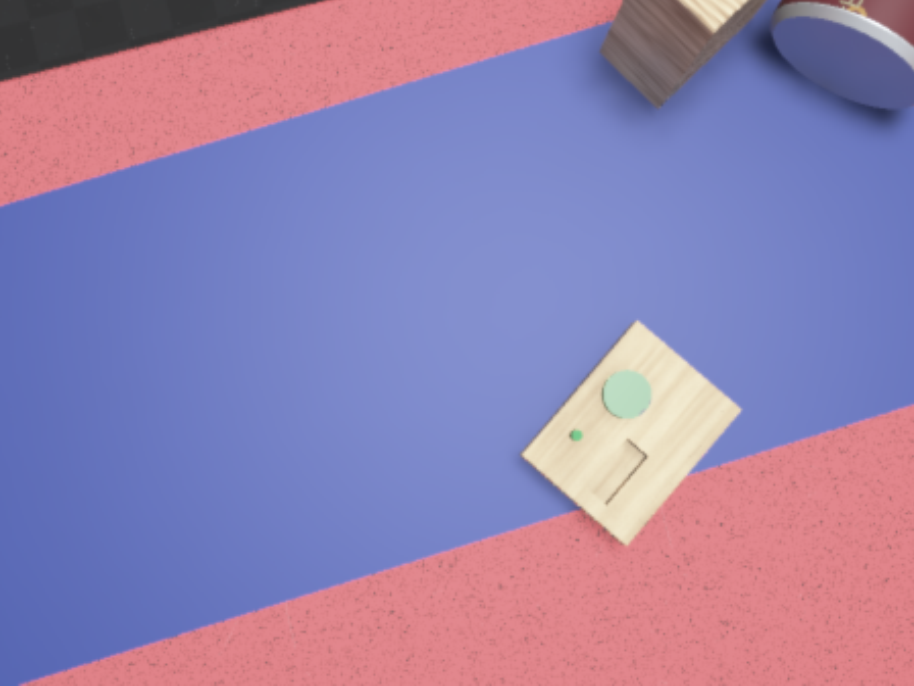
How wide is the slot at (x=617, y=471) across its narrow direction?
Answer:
About 1.4 cm
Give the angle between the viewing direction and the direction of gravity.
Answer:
About 5 degrees
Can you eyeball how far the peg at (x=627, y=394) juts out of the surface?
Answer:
About 0.7 cm
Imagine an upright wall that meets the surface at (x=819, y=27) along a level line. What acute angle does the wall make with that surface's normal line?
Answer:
About 89 degrees
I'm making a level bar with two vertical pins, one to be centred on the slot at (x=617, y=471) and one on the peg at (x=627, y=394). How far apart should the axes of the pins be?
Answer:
About 3.8 cm
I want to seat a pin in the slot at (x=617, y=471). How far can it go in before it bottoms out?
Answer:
About 1.0 cm
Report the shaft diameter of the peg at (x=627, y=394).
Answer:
About 2.4 cm
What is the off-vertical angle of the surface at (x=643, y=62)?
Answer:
About 0 degrees
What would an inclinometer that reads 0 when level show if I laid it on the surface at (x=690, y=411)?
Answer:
About 0 degrees
